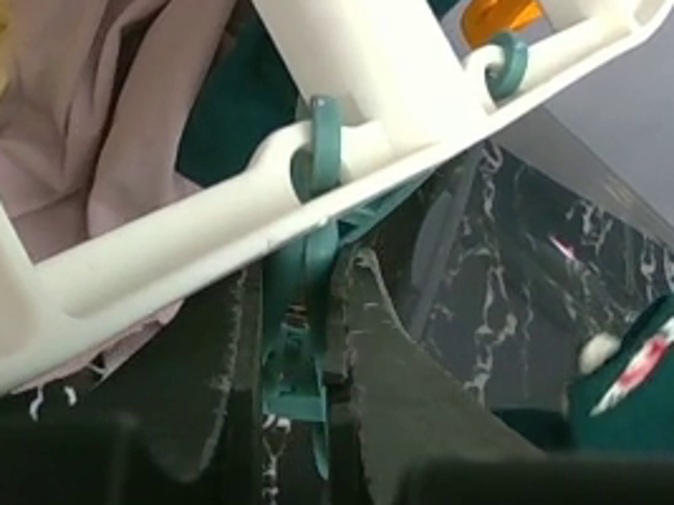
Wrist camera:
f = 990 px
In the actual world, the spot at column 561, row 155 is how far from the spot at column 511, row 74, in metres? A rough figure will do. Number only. 0.78
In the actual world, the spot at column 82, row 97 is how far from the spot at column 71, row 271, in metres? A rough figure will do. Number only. 0.42
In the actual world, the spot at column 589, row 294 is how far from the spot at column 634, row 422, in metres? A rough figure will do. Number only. 0.51
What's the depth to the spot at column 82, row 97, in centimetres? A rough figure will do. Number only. 50
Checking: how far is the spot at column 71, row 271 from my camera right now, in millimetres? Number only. 104
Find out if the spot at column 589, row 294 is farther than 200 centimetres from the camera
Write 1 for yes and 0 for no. 0
